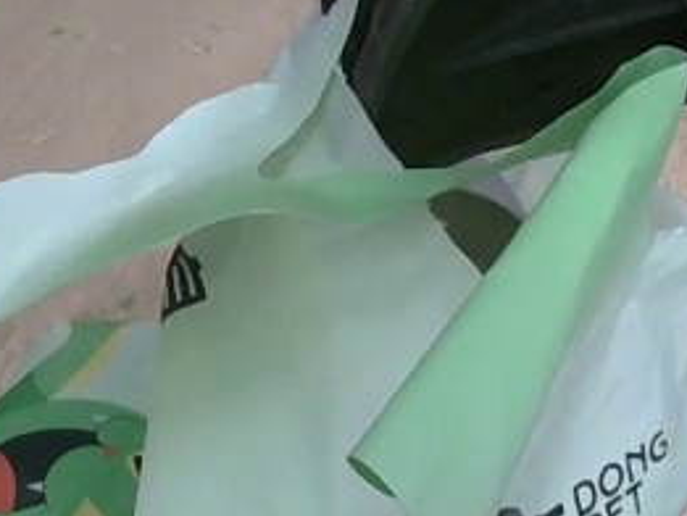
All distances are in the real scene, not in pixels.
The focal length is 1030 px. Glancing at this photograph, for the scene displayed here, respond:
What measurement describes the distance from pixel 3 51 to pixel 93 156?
0.056m

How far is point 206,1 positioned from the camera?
0.483 meters

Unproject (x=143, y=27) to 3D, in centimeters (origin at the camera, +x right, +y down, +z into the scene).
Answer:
(-8.2, -9.6, 46.7)

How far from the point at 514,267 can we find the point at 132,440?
178 millimetres

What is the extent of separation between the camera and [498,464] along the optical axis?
0.130 m

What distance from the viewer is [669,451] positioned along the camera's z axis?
19.2cm

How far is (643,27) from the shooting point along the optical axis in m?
0.173

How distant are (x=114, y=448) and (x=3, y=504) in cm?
3.0

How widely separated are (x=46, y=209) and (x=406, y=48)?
8.2 cm

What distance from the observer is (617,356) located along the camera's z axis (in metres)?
0.179

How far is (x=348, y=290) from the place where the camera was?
0.626ft

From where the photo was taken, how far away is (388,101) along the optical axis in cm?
18.9

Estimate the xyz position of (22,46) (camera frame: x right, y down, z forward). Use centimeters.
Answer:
(-12.5, -8.3, 44.6)

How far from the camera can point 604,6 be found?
0.565 feet

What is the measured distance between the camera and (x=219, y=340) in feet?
0.653

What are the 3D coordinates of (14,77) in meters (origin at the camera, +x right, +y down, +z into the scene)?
(-0.126, -0.069, 0.438)
